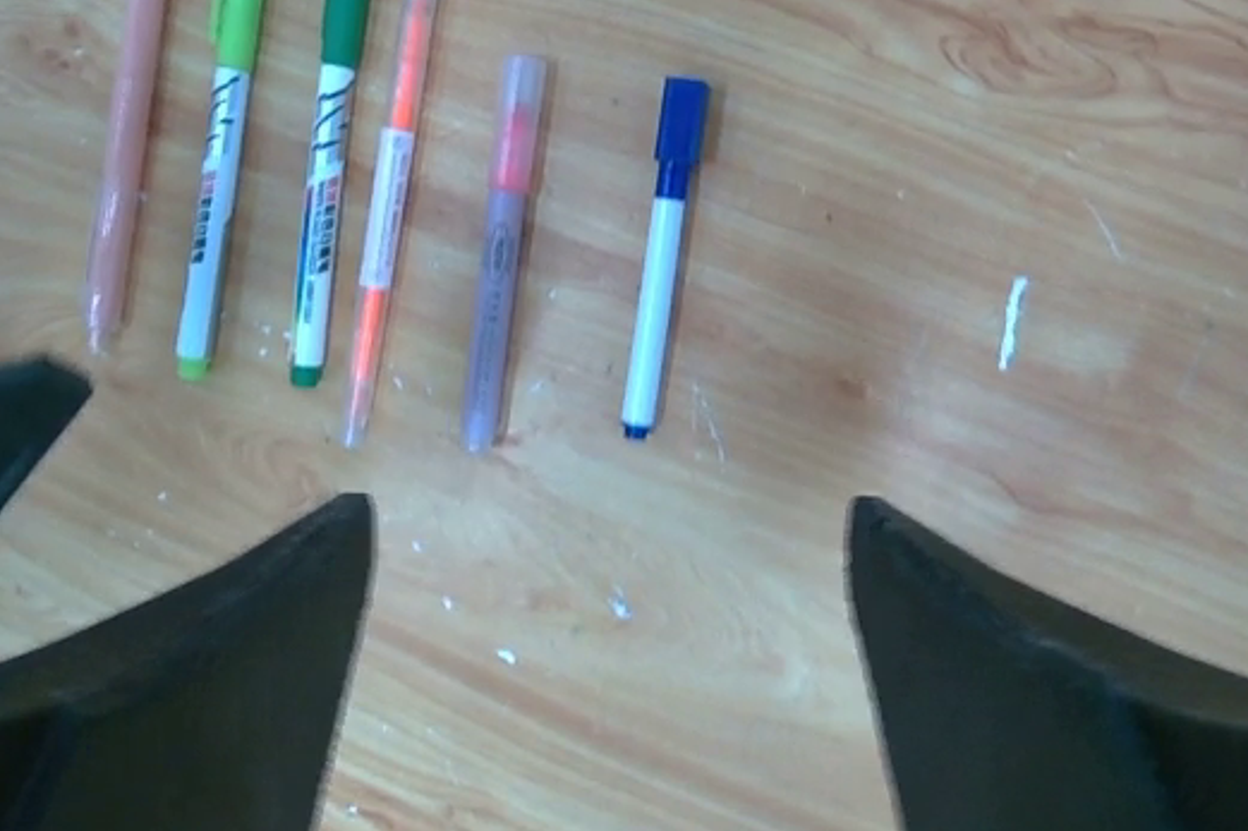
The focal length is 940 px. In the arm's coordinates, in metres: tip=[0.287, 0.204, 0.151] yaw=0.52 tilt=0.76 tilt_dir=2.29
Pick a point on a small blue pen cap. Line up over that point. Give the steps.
Small blue pen cap: at (683, 101)
Going straight down, the gripper lands at: (678, 404)
Gap right in the picture ≈ 0.003 m
Gap up in the picture ≈ 0.087 m
Picture right, in the arm's axes = (cos(yaw), sin(yaw)) = (cos(0.52), sin(0.52)) = (0.868, 0.497)
Picture up, in the arm's axes = (-sin(yaw), cos(yaw)) = (-0.497, 0.868)
Move = gap right * picture right + gap up * picture up = 0.003 * (0.868, 0.497) + 0.087 * (-0.497, 0.868) = (-0.041, 0.077) m
Target = tip + move = (0.287, 0.204) + (-0.041, 0.077) = (0.246, 0.281) m
Length of the move = sqrt((-0.041)^2 + 0.077^2) = 0.087 m
Lined up before moving (within 0.02 m)? 0.087 >= 0.02, so no
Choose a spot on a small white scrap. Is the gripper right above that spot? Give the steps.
Small white scrap: at (1019, 286)
Going straight down, the gripper lands at: (678, 404)
Gap right in the picture ≈ 0.096 m
Gap up in the picture ≈ 0.036 m
Picture right, in the arm's axes = (cos(yaw), sin(yaw)) = (cos(0.52), sin(0.52)) = (0.868, 0.497)
Picture up, in the arm's axes = (-sin(yaw), cos(yaw)) = (-0.497, 0.868)
Move = gap right * picture right + gap up * picture up = 0.096 * (0.868, 0.497) + 0.036 * (-0.497, 0.868) = (0.065, 0.079) m
Target = tip + move = (0.287, 0.204) + (0.065, 0.079) = (0.352, 0.283) m
Length of the move = sqrt(0.065^2 + 0.079^2) = 0.102 m
Lined up (within 0.02 m)? 0.102 >= 0.02, so no
